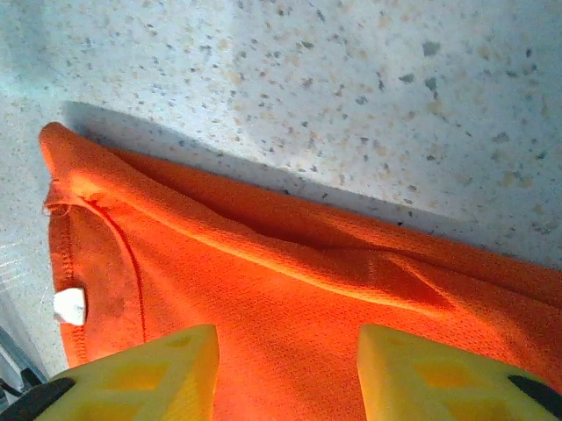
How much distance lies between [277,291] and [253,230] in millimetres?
26

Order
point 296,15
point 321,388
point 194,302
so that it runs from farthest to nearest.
point 194,302 > point 321,388 > point 296,15

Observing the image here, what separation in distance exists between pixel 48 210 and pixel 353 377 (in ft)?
0.661

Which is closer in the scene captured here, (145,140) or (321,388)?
(321,388)

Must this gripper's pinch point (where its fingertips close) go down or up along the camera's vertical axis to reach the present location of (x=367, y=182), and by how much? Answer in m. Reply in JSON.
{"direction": "up", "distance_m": 0.045}

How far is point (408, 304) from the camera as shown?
0.334 ft

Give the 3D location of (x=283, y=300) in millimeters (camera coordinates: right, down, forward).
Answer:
(0, 34, 134)

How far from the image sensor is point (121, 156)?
7.02 inches

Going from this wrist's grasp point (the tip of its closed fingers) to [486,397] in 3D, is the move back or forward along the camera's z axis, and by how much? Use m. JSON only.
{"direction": "back", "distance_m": 0.036}

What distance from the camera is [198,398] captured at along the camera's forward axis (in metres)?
0.076

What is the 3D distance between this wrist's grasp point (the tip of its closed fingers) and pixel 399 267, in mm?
41

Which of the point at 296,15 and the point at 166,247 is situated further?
the point at 166,247

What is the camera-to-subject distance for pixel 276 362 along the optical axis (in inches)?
5.51

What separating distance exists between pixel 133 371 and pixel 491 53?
11.0 cm

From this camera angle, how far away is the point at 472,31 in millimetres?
83

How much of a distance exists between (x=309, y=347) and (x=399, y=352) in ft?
0.210

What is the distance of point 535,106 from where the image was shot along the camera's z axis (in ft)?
0.265

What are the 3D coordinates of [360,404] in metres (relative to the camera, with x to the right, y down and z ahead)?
(0.028, 0.069, 0.123)

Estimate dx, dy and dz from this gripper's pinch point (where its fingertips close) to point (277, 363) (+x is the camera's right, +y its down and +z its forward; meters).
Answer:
(-0.003, 0.026, 0.047)

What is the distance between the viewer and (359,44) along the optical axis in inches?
3.91

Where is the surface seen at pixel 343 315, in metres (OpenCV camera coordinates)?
(0.022, 0.036, 0.121)

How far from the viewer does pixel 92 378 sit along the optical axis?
0.209 ft

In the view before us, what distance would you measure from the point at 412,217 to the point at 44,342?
1.586ft

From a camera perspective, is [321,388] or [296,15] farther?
[321,388]

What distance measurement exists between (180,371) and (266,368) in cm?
8.5

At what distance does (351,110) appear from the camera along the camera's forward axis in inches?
4.21

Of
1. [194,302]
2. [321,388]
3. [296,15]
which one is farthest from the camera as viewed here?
[194,302]
